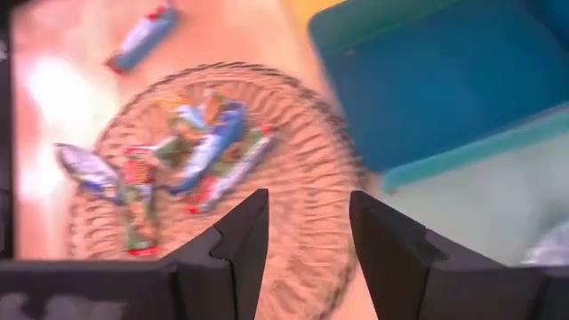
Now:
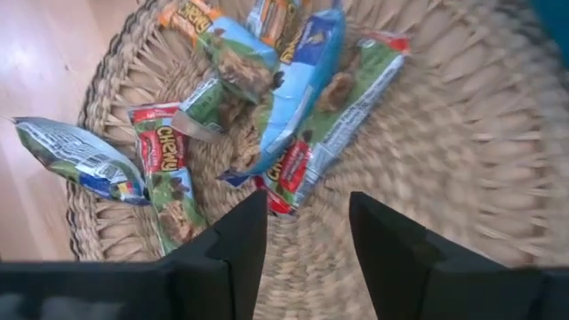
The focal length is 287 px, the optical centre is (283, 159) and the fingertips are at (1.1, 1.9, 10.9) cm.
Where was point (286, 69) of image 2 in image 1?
[208, 137]
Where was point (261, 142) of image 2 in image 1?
[185, 172]
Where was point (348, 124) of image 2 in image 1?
[240, 170]
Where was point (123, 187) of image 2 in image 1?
[110, 190]
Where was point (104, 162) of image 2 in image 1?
[103, 175]
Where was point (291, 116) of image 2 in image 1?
[202, 161]
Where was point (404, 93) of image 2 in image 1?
[275, 157]
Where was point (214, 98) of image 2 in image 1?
[172, 146]
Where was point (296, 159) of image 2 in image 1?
[207, 185]
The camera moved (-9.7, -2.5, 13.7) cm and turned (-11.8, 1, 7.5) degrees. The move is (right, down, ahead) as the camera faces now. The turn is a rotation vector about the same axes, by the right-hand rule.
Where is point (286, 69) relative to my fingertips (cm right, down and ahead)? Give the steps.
In image 1: (208, 137)
Lens distortion: small
Without the rotation = (208, 137) rotated by (11.8, -1, -7.5) degrees = (194, 87)
Disparity in x = 194 - 286 = -92 px
Pixels from centre = 194 - 283 = -89 px
Depth = (focal length · move right - pixels from centre · move ahead) / disparity = (287 · (-9.7) - (-89) · 13.7) / (-92) = (-2783.9 - (-1219.3)) / (-92) = -1564.6 / (-92) = 17.0 cm
Right of the camera = (x - centre x) · depth / focal length = (286 - 283) · 17.0 / 287 = 0.2 cm
Down from the camera = (y - centre y) · depth / focal length = (69 - 159) · 17.0 / 287 = -5.3 cm
Offset = (right, down, depth) - fingertips = (0.2, -5.3, 17.0) - (1.1, 1.9, 10.9) = (-0.9, -7.2, 6.1) cm
Between the fingers? no
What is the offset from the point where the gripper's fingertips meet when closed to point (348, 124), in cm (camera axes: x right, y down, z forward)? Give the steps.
In image 1: (240, 170)
Lens distortion: small
Without the rotation = (240, 170) rotated by (11.8, -1, -7.5) degrees = (232, 117)
Disparity in x = 232 - 348 = -116 px
Pixels from centre = 232 - 283 = -51 px
Depth = (focal length · move right - pixels from centre · move ahead) / disparity = (287 · (-9.7) - (-51) · 13.7) / (-116) = (-2783.9 - (-698.7)) / (-116) = -2085.2 / (-116) = 18.0 cm
Right of the camera = (x - centre x) · depth / focal length = (348 - 283) · 18.0 / 287 = 4.1 cm
Down from the camera = (y - centre y) · depth / focal length = (124 - 159) · 18.0 / 287 = -2.2 cm
Offset = (right, down, depth) - fingertips = (4.1, -2.2, 18.0) - (1.1, 1.9, 10.9) = (3.0, -4.1, 7.1) cm
Between the fingers? no
